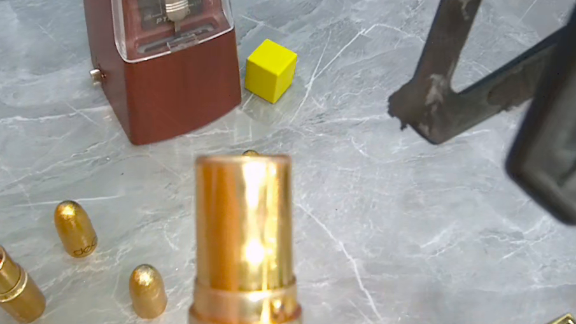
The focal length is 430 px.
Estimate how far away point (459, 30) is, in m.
0.12
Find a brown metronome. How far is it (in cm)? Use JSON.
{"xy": [161, 33], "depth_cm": 26.8}
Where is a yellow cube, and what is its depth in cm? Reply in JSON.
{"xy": [272, 62], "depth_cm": 32.7}
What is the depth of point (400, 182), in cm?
31.4
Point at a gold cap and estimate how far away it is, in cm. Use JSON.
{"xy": [72, 221], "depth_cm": 23.9}
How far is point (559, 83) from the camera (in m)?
0.06
